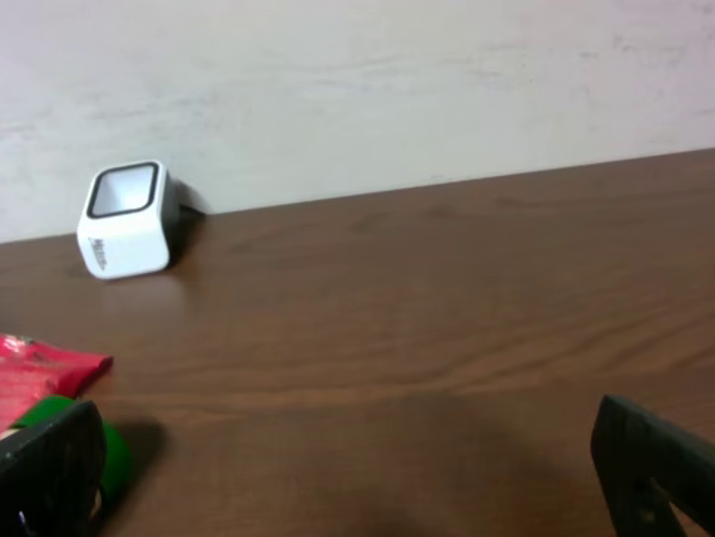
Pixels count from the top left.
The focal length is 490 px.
- After rotating the image 360 degrees, is the white cube scanner on the right or left of the package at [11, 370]?
- right
- Scanning the photo from right to left, which object comes up first: the package or the white cube scanner?
- the white cube scanner
